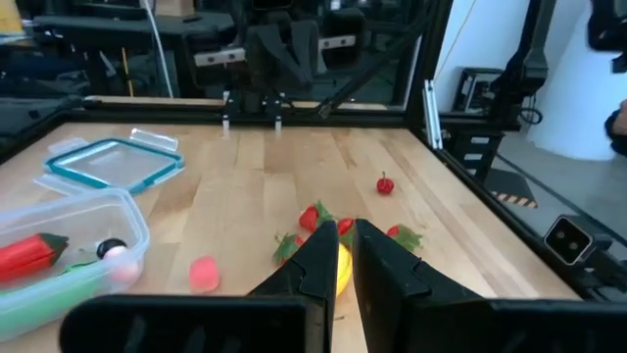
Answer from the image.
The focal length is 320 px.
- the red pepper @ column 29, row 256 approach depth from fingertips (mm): 149
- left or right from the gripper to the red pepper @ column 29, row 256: left
